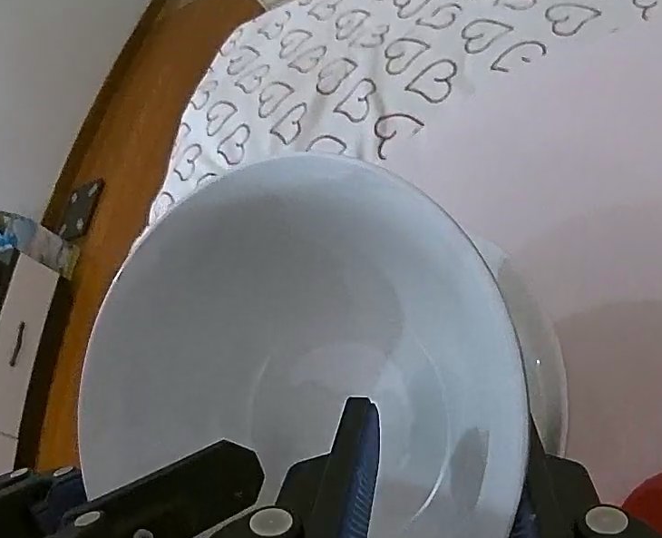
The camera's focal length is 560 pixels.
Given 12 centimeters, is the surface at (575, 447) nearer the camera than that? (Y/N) N
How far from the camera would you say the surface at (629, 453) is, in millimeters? Close to 154 millimeters.
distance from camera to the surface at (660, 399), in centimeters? I'd estimate 15.5 centimeters.
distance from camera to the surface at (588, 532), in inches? About 2.7 inches.
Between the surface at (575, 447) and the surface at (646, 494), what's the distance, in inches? ~1.2 inches
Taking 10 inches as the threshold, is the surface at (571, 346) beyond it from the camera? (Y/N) N
